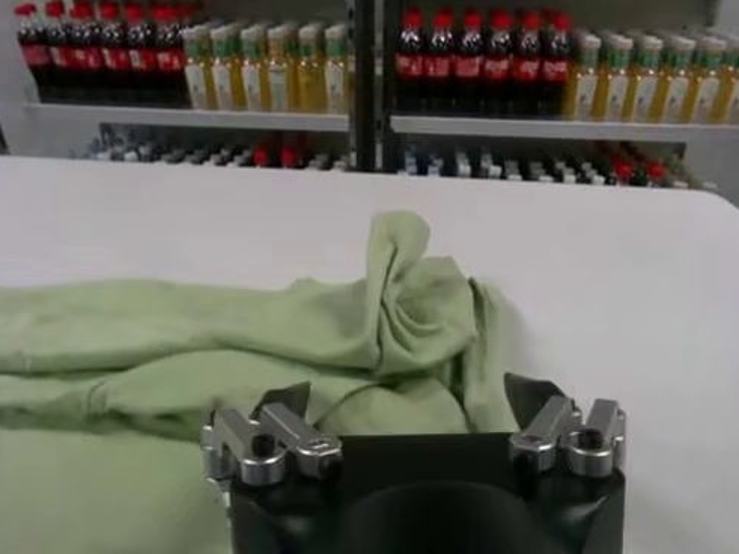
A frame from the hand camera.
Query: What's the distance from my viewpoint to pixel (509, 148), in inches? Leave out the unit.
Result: 57.8
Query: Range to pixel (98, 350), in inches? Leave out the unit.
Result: 11.5
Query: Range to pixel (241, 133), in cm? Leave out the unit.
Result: 156.9
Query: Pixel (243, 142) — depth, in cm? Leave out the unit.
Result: 157.4
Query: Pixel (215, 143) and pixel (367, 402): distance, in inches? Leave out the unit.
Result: 58.7
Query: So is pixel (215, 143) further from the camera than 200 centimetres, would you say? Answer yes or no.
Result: No
